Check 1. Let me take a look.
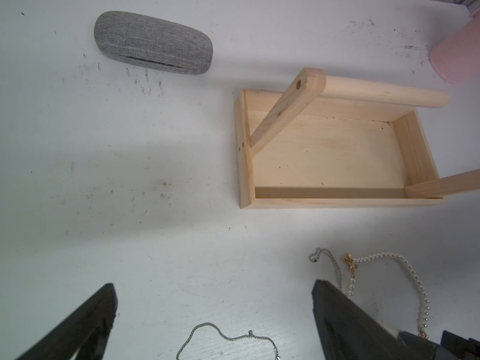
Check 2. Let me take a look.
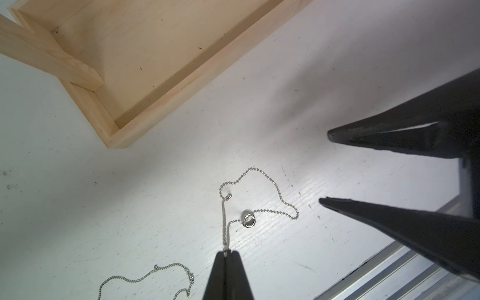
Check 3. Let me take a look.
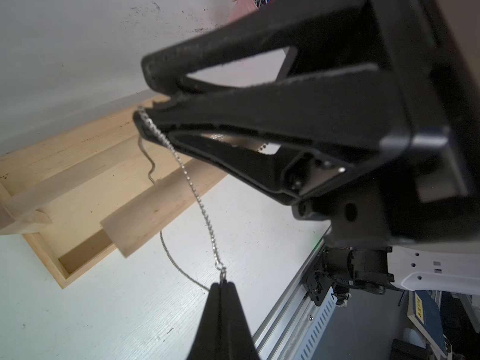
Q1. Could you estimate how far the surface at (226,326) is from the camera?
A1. 6.9 centimetres from the camera.

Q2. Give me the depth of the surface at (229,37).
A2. It's 6.7 centimetres away.

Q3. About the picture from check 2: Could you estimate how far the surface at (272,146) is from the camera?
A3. Estimated at 22.8 centimetres.

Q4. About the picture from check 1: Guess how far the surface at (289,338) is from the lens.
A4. Maybe 24.7 centimetres.

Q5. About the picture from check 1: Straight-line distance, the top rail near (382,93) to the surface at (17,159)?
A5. Roughly 37.5 centimetres.

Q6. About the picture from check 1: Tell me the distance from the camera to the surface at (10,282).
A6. Close to 17.7 centimetres.

